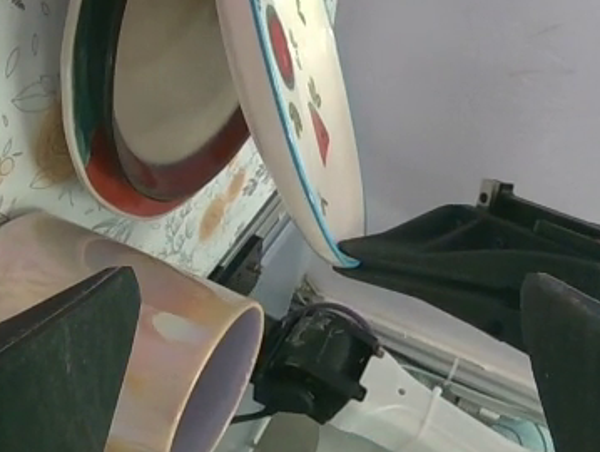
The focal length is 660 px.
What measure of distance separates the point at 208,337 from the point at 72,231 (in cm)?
8.8

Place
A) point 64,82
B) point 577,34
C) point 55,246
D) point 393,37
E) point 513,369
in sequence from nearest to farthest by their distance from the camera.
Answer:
point 64,82 → point 55,246 → point 577,34 → point 393,37 → point 513,369

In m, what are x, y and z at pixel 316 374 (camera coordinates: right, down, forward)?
(0.014, 0.121, 0.542)

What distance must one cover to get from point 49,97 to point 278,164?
0.116 meters

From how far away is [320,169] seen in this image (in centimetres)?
31.3

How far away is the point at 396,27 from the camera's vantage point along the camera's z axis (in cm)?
64.8

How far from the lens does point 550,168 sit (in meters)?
0.673

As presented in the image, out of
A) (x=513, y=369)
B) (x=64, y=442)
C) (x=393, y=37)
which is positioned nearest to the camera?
(x=64, y=442)

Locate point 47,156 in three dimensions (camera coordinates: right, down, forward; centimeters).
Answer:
(-11.7, -3.2, 30.8)

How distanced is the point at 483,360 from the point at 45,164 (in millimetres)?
726

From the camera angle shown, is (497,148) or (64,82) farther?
(497,148)

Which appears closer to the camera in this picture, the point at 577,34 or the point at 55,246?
the point at 55,246

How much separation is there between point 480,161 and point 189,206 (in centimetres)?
36.0

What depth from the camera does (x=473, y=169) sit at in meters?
0.713

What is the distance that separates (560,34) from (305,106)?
1.267ft

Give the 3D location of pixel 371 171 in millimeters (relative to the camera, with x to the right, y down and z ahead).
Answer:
(86, -65, 773)

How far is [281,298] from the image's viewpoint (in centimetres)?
86.5

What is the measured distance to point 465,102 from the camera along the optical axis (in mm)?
669

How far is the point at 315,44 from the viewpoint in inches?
13.20

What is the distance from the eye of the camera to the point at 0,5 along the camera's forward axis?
0.247 metres

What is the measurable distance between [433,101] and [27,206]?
18.76 inches

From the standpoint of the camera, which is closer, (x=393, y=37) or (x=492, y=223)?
(x=492, y=223)

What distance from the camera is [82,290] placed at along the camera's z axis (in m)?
0.128
